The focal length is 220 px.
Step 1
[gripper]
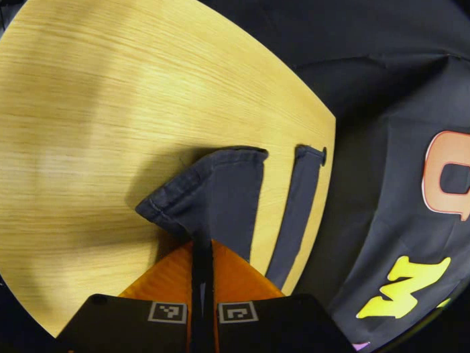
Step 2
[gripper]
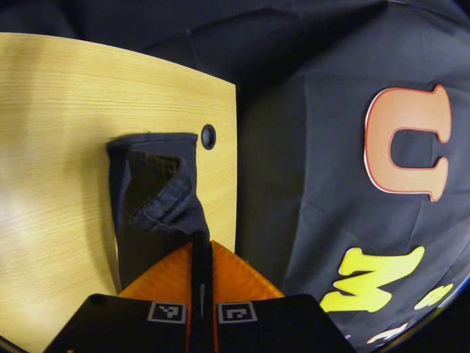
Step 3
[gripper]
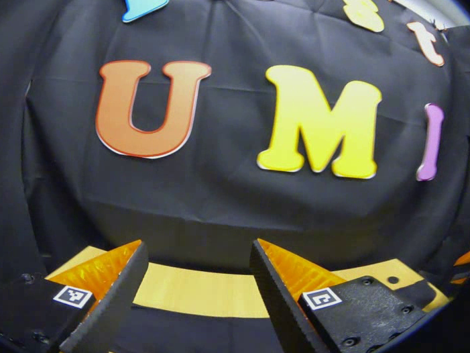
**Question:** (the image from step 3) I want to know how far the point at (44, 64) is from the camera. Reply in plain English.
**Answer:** Maybe 407 millimetres.

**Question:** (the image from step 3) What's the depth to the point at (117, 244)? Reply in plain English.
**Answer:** The point at (117, 244) sits about 543 millimetres away.

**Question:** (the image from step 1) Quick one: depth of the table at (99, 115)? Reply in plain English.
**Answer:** The table at (99, 115) sits about 104 millimetres away.

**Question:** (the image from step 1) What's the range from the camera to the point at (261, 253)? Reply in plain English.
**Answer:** Estimated at 314 millimetres.

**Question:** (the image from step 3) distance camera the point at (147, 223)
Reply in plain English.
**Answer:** Depth: 522 millimetres.

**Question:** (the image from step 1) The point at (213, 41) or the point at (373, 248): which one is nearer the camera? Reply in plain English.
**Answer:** That's the point at (213, 41).

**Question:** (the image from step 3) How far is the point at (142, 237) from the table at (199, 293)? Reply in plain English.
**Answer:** It comes to 231 millimetres.

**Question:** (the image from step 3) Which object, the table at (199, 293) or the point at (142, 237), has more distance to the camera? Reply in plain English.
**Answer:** The farther one is the point at (142, 237).

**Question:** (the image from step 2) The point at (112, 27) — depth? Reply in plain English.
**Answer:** I'd say 413 millimetres.

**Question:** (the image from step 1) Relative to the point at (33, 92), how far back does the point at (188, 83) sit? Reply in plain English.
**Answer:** The point at (188, 83) sits 85 millimetres further back.

